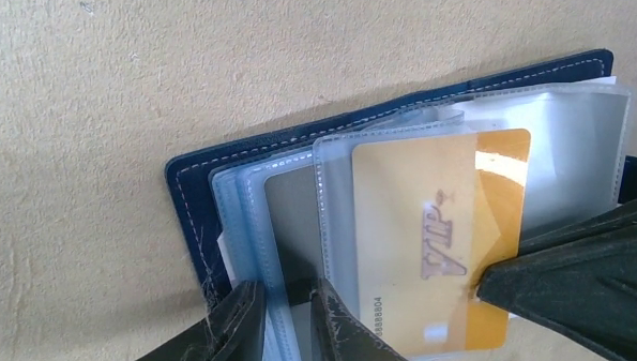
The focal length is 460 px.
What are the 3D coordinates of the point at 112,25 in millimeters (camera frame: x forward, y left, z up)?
(116, 52, 39)

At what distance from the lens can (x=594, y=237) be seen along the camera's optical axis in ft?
0.467

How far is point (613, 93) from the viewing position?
0.144 meters

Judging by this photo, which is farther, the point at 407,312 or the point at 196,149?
the point at 407,312

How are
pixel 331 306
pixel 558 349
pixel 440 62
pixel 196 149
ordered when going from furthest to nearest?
pixel 558 349 > pixel 440 62 > pixel 196 149 > pixel 331 306

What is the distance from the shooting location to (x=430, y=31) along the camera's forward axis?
0.491 feet

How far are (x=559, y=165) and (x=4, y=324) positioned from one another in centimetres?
17.7

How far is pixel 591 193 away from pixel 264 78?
0.114 meters

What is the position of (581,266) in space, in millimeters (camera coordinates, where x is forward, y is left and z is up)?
(141, -81, -26)

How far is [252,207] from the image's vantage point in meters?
0.136

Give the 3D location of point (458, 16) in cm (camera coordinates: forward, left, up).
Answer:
(15.2, -4.5, 5.2)

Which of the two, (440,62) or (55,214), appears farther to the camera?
(440,62)

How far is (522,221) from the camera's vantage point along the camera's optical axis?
0.159 m

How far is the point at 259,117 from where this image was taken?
0.137 m

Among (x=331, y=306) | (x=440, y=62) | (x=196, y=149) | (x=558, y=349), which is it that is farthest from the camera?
(x=558, y=349)

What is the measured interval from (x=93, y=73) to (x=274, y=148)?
0.052m

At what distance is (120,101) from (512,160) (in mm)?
116

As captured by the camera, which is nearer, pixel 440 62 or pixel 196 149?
pixel 196 149

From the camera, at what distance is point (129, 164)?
0.418 ft

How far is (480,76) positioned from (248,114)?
0.268ft

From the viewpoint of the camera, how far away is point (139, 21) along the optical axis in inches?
4.66

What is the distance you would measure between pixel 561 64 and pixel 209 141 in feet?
0.416

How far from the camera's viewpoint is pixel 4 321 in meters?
0.127
